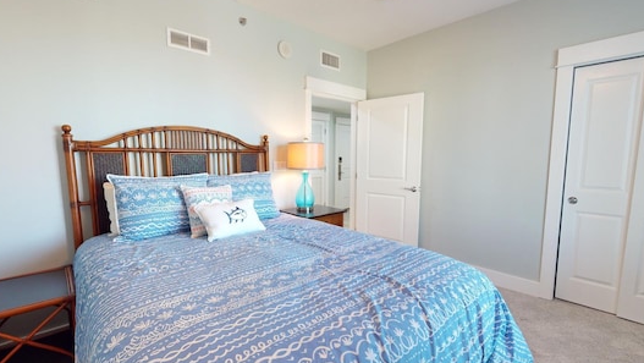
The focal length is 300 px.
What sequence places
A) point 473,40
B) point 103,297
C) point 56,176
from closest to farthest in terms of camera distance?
point 103,297 < point 56,176 < point 473,40

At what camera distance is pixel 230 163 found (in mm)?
2711

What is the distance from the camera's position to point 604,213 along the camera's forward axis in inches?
95.2

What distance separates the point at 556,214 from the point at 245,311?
2.77m

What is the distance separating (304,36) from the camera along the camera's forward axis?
3203 millimetres

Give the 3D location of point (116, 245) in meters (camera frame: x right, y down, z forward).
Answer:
(-1.18, 0.37, 1.69)

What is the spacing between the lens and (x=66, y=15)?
1.89 m

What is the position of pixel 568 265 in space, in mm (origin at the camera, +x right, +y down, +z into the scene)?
(2100, 721, 2596)

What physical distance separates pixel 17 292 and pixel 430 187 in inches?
134

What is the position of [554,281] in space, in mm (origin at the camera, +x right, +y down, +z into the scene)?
(2021, 877, 2653)

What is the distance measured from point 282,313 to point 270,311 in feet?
0.15

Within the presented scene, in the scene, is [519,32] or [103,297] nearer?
[103,297]

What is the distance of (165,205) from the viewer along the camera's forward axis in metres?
1.92

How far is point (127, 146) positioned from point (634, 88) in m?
3.73

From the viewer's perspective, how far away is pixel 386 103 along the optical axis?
11.9 ft

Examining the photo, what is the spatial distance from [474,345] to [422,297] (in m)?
0.33

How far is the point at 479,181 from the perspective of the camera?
3.02 meters

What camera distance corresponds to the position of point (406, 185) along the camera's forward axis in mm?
3497

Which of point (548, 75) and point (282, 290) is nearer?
point (282, 290)

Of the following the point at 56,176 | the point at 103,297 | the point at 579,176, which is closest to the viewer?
the point at 103,297

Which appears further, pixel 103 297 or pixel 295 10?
pixel 295 10

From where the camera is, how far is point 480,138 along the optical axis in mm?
2990

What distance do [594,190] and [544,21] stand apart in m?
1.45
